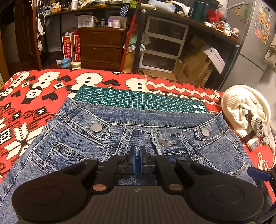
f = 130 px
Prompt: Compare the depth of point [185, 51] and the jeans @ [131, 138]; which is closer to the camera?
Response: jeans @ [131, 138]

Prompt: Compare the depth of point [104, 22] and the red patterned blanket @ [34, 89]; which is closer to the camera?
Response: red patterned blanket @ [34, 89]

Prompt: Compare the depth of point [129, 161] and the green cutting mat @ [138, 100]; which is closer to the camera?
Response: point [129, 161]

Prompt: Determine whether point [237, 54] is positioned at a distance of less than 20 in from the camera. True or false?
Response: false

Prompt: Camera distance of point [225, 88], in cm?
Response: 115.2

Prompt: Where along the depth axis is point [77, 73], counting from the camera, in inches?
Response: 12.1

